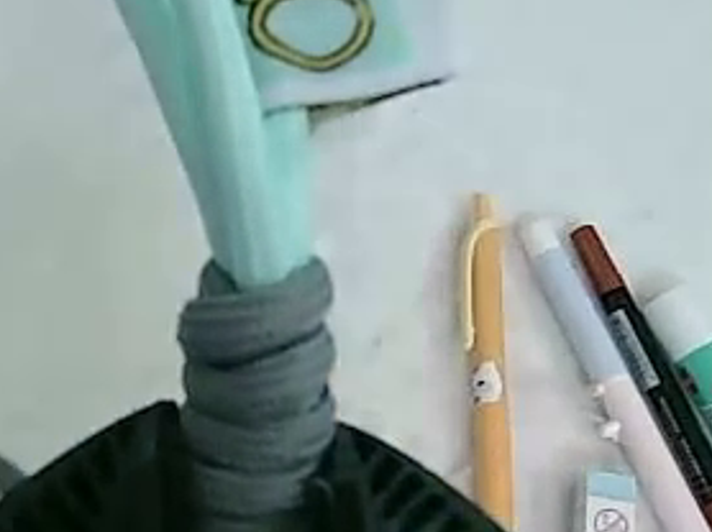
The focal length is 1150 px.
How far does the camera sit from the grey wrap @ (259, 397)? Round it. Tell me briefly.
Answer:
Close to 12 centimetres.
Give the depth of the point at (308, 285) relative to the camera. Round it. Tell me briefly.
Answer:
13 centimetres or so.
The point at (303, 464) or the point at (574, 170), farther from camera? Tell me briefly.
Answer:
the point at (574, 170)
